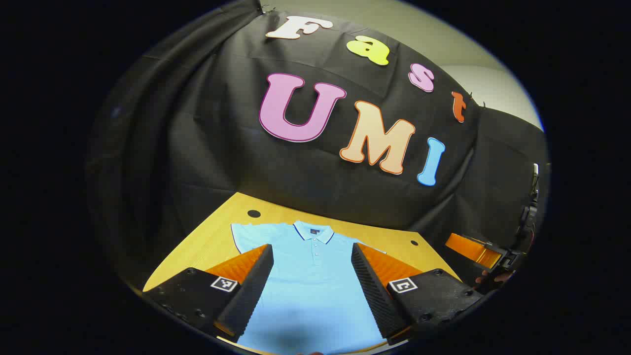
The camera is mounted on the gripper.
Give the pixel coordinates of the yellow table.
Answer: column 212, row 241
